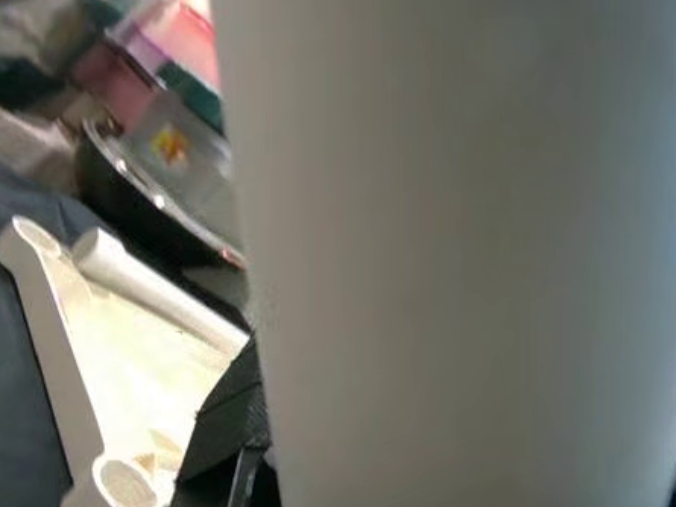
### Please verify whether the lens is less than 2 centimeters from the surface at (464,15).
no

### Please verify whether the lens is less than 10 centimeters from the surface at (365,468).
yes

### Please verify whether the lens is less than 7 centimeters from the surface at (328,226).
yes

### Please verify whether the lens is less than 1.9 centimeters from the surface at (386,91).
no

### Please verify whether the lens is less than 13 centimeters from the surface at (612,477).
yes

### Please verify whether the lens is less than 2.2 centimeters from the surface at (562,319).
no

